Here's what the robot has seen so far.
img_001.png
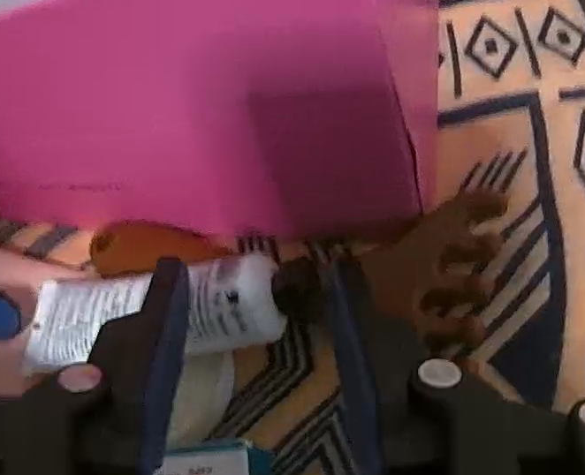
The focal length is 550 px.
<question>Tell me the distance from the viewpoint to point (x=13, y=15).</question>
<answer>About 11.3 centimeters from the camera.</answer>
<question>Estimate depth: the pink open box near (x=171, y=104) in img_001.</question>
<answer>I'd say 13.2 centimeters.</answer>
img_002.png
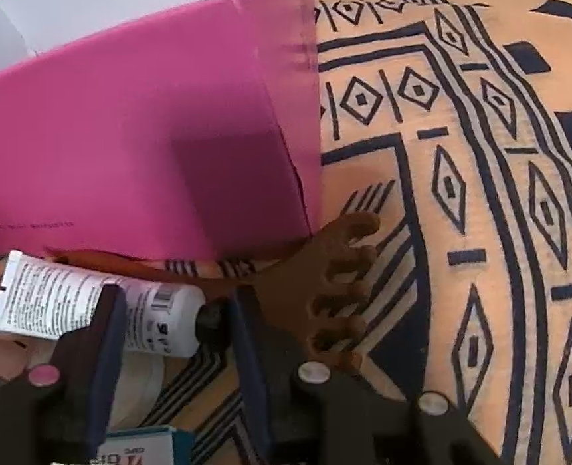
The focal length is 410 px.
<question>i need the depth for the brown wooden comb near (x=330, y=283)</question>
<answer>Looks like 13.9 centimeters.</answer>
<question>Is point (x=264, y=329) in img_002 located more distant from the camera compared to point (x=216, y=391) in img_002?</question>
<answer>No.</answer>
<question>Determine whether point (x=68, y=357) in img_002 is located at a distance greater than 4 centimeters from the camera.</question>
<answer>Yes.</answer>
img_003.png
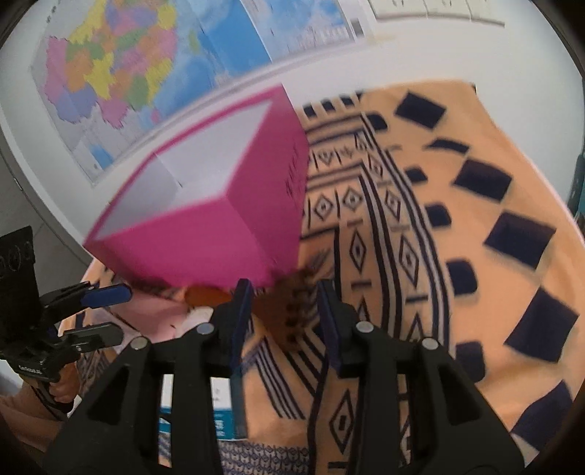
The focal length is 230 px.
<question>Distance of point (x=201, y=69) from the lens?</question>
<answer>It's roughly 30.1 centimeters from the lens.</answer>
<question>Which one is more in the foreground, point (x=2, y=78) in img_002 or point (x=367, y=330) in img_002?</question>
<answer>Point (x=2, y=78) in img_002 is nearer the lens.</answer>
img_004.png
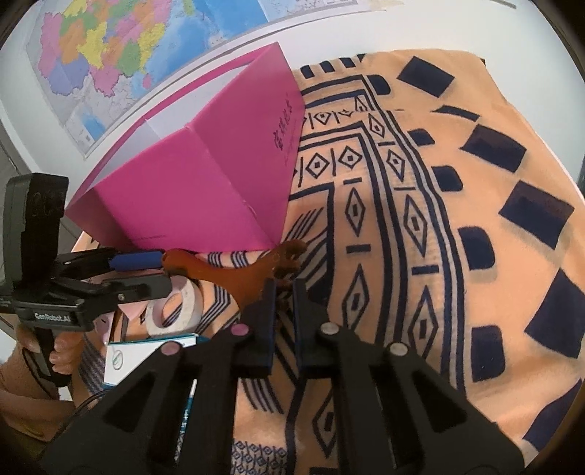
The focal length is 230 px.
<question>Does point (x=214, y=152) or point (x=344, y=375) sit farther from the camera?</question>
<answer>point (x=214, y=152)</answer>
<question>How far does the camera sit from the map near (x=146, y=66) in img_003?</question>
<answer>About 29.2 centimeters.</answer>
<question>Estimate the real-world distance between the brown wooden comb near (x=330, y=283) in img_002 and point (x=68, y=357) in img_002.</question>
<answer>About 8.7 centimeters.</answer>
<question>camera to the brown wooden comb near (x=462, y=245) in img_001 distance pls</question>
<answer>Roughly 14.8 centimeters from the viewpoint.</answer>
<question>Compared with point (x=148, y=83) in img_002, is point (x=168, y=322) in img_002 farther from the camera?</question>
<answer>Yes.</answer>
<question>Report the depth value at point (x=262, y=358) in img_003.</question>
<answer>15.1 centimeters, roughly.</answer>
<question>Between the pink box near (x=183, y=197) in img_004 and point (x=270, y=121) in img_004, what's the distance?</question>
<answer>It comes to 9.4 centimeters.</answer>
